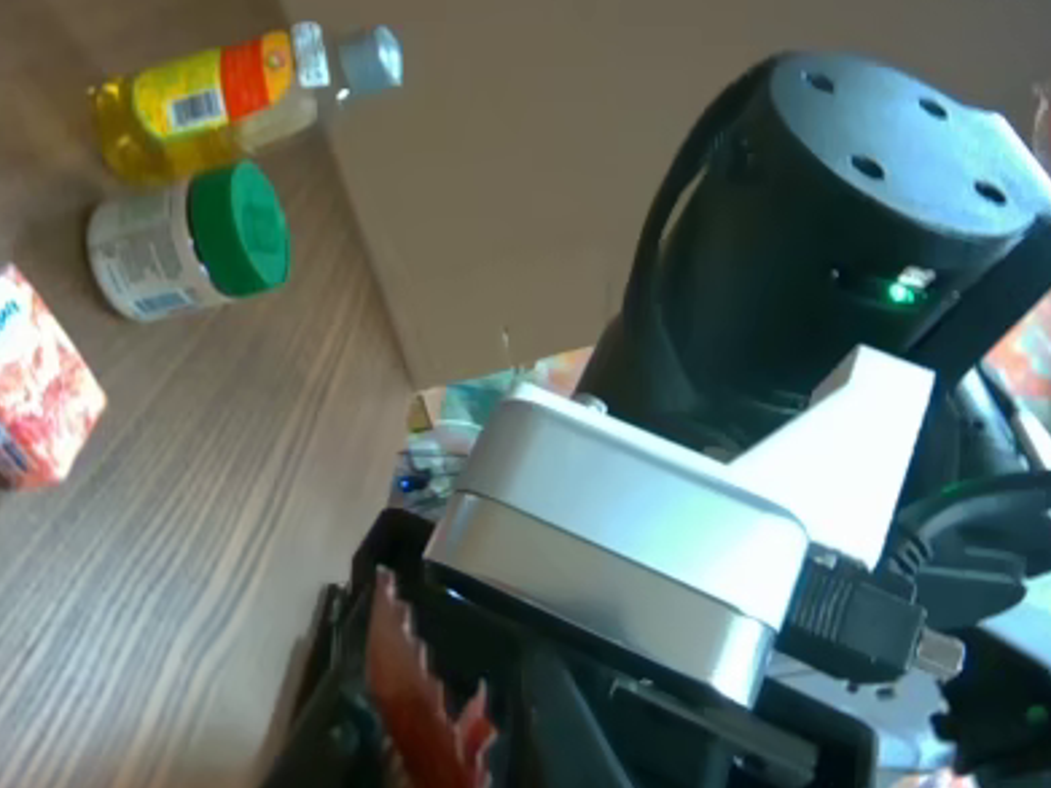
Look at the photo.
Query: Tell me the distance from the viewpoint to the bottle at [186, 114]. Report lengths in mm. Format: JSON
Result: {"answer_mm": 453}
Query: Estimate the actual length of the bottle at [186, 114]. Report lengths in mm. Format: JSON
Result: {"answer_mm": 165}
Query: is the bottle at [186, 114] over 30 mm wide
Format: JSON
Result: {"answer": true}
